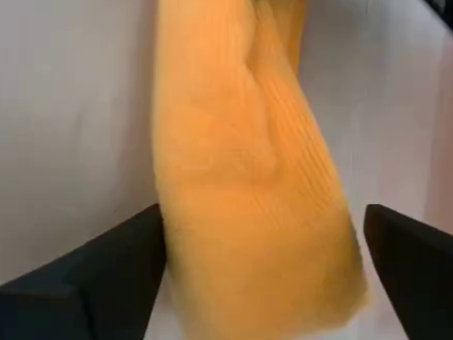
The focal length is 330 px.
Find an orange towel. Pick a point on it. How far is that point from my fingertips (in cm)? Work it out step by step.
Where the fingertips would meet: at (263, 221), depth ≈ 10.9 cm
Orange towel: at (265, 263), depth ≈ 9.5 cm
Ahead = object depth - fingertip depth = 9.5 - 10.9 = -1.4 cm
Right of the fingertips ≈ -0.1 cm
Down from the fingertips ≈ 1.0 cm
Straight-line distance = √(ahead² + right² + down²) = √((-1.4)² + (-0.1)² + 1.0²) = 1.7 cm
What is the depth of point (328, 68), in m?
0.166
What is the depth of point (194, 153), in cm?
9.3
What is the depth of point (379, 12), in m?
0.186
